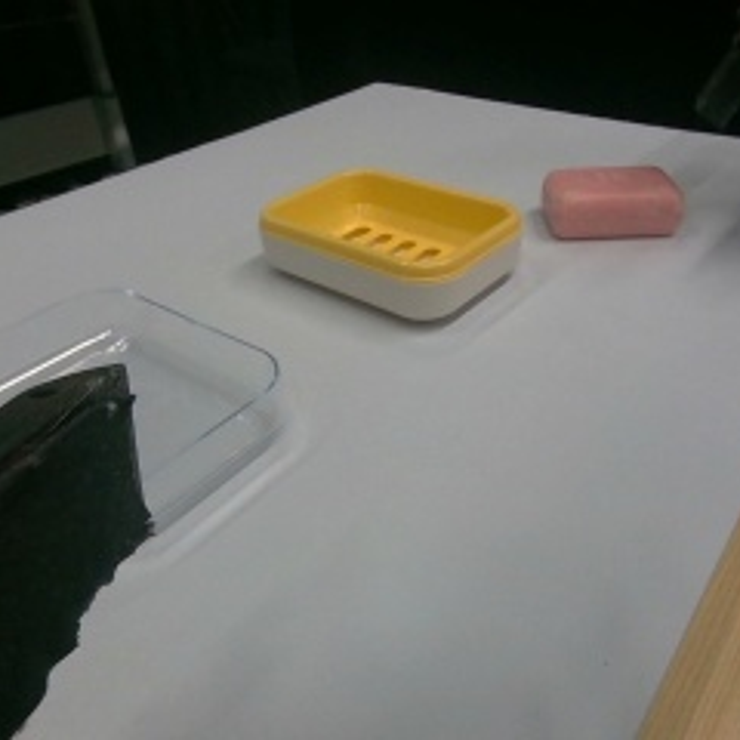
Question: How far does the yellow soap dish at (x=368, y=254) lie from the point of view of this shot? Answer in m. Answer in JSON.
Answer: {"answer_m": 0.326}

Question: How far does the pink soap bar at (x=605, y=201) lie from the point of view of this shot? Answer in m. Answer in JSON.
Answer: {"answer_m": 0.393}

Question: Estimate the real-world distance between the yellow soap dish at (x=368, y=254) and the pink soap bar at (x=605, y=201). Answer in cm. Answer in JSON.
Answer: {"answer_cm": 15.8}

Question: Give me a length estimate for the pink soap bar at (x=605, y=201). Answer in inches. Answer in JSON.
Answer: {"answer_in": 3.2}

